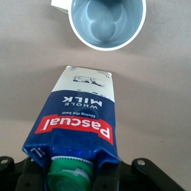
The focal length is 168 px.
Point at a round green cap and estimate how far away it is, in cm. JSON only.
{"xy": [68, 172], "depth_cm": 9.5}
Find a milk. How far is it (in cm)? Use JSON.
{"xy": [78, 122], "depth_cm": 11.9}
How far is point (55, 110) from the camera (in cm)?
13.2
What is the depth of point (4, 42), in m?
0.287
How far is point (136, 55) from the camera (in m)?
0.277
